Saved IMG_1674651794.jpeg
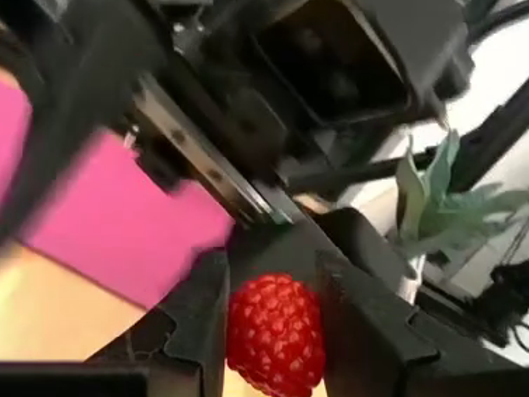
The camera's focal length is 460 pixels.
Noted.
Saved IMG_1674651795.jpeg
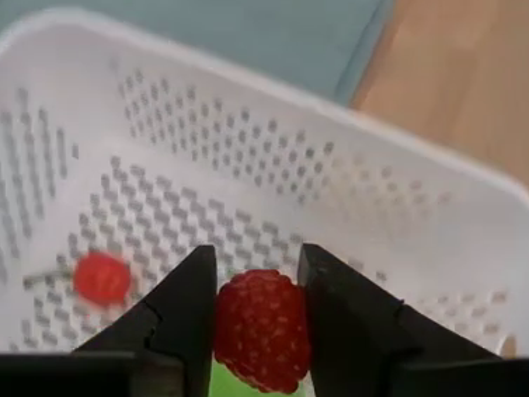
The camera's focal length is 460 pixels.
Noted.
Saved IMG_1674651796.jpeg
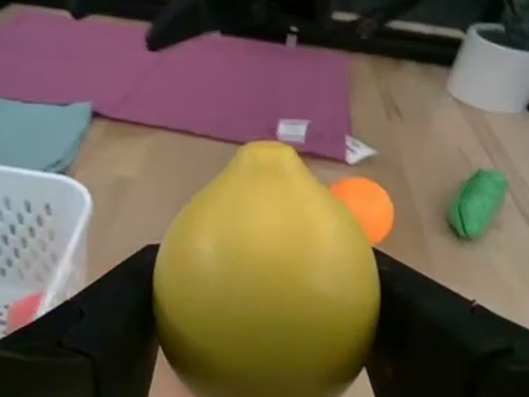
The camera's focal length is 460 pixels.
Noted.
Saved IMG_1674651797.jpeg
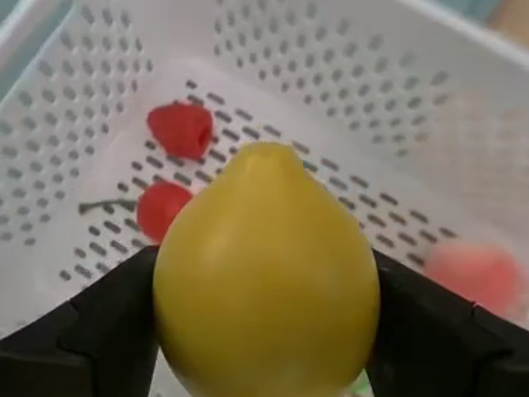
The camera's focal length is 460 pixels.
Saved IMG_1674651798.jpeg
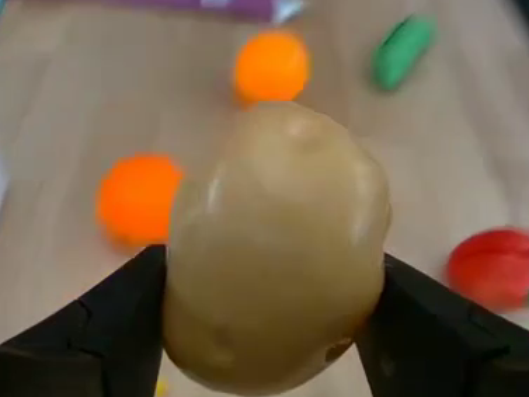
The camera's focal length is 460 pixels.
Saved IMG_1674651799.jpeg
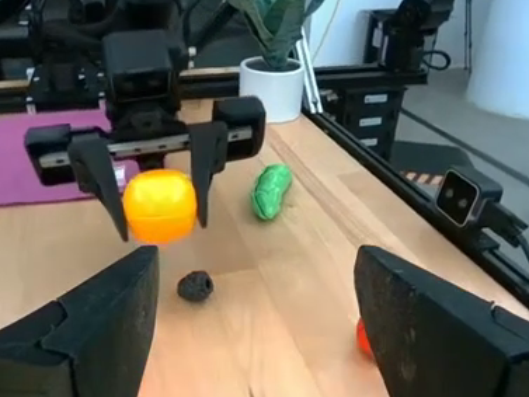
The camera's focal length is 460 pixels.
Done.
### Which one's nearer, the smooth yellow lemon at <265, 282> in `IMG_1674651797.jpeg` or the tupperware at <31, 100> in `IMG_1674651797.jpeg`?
smooth yellow lemon

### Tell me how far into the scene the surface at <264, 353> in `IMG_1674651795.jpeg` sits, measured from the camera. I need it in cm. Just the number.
9.0

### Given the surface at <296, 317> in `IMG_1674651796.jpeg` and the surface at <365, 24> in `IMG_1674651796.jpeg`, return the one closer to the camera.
surface at <296, 317> in `IMG_1674651796.jpeg`

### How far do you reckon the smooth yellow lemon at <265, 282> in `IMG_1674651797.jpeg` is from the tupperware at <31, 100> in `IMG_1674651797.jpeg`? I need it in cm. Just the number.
10.5

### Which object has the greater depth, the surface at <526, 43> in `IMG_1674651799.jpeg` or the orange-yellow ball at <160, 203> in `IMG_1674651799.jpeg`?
surface at <526, 43> in `IMG_1674651799.jpeg`

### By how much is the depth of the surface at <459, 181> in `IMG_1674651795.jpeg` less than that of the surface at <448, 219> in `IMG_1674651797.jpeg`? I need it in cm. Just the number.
4.3

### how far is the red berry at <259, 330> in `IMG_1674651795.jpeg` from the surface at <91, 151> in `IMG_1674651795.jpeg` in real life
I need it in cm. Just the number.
16.2

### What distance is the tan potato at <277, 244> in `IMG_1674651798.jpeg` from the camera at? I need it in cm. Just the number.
7.3

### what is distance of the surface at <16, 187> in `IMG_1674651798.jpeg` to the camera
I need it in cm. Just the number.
26.8

